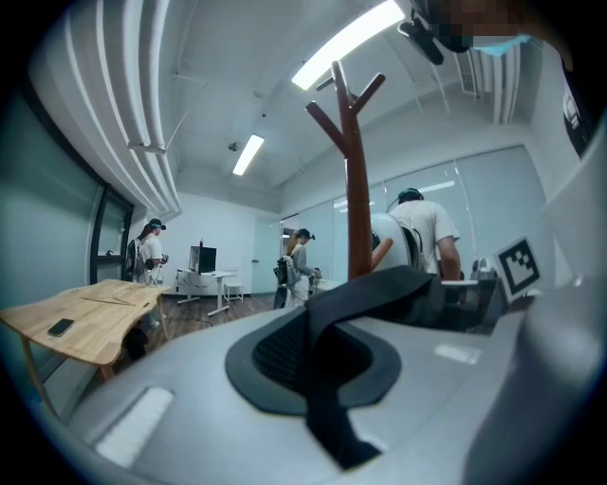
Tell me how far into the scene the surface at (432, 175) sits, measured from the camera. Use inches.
It's about 61.3 inches away.
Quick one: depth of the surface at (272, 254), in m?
Roughly 4.312 meters from the viewpoint.
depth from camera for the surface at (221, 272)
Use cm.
Its depth is about 288.0 centimeters.
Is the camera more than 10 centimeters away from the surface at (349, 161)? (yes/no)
Yes
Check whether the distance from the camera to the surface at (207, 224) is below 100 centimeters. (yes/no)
No
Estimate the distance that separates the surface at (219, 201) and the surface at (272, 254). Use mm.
Close to 2169 millimeters.
